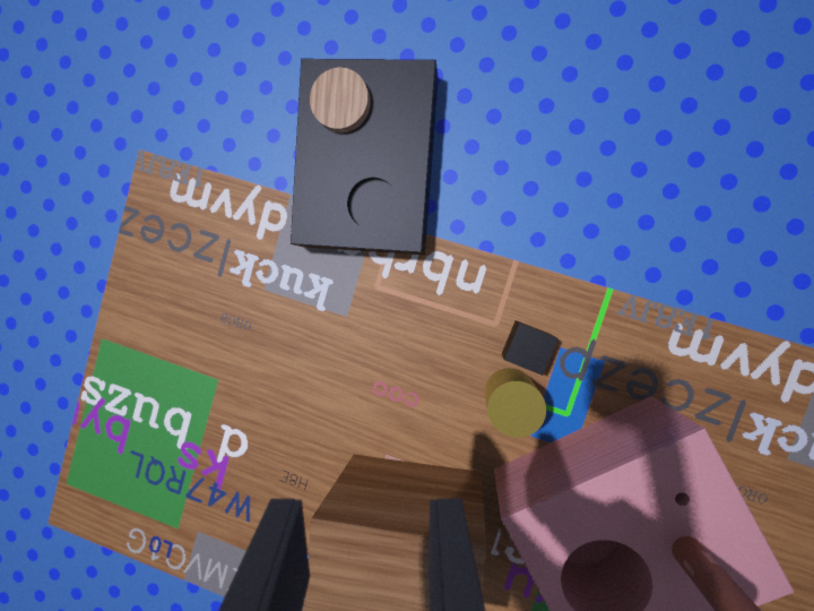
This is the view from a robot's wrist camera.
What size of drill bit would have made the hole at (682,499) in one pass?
About 6 mm
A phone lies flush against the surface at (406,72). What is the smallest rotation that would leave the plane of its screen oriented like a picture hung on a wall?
About 90°
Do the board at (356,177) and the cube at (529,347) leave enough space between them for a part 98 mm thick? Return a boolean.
False
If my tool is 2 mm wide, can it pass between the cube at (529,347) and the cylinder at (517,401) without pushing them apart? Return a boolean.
True
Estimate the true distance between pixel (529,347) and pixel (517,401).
About 28 mm
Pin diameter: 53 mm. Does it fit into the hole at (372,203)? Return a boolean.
False
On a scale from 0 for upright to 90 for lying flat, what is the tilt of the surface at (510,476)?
About 0°
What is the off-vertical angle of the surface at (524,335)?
About 90°
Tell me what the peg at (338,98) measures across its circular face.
About 31 mm
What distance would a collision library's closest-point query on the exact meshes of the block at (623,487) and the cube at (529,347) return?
About 41 mm
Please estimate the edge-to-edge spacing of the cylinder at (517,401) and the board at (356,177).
About 77 mm
